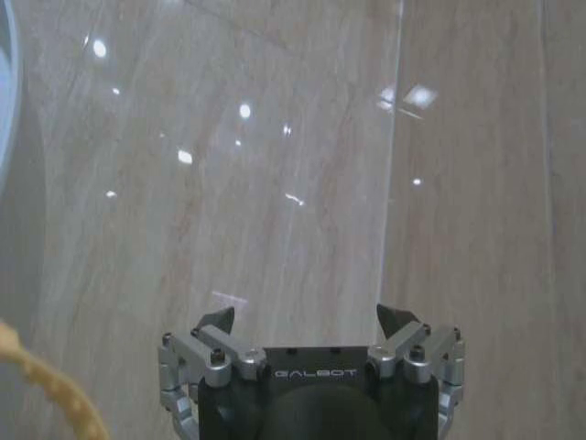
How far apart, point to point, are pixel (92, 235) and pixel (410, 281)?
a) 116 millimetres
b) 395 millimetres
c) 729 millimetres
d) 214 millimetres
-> b) 395 millimetres
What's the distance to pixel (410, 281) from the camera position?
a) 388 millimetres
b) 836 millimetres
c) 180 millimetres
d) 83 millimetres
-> a) 388 millimetres
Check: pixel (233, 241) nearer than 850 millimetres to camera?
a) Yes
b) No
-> a) Yes
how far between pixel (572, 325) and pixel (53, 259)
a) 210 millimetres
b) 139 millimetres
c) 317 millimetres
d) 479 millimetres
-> d) 479 millimetres
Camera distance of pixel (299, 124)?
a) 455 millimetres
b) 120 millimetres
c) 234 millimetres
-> a) 455 millimetres
